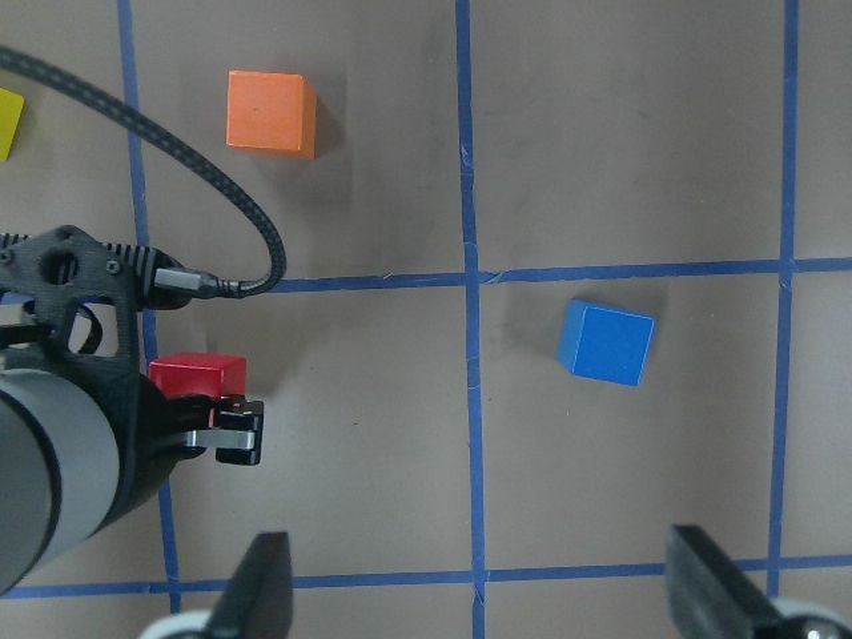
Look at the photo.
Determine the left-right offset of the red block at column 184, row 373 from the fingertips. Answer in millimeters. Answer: 167 mm to the left.
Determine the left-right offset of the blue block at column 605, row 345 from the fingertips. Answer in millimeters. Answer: 107 mm to the right.
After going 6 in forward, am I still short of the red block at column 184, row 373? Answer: yep
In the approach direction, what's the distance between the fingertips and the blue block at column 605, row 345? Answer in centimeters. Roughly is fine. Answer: Approximately 27 cm.
